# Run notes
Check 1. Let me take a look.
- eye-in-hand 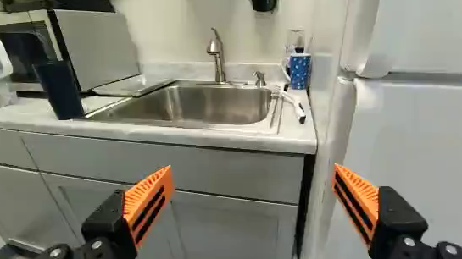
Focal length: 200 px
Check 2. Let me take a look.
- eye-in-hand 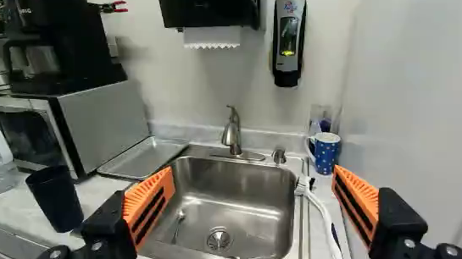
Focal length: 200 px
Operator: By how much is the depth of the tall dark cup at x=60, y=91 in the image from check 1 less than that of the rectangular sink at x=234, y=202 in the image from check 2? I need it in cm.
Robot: 30.7 centimetres
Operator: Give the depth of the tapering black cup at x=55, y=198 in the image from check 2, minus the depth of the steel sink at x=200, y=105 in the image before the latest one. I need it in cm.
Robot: -48.4 centimetres
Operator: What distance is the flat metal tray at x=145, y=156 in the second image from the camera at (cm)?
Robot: around 90.8 centimetres
